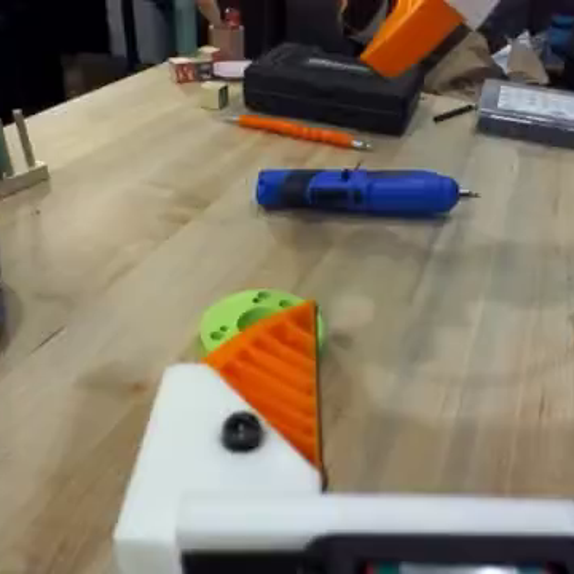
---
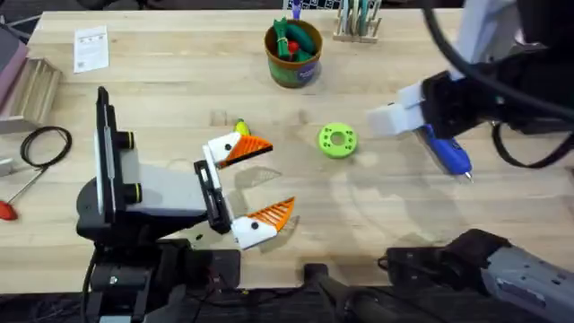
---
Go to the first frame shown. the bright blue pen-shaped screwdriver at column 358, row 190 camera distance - 0.568 meters.
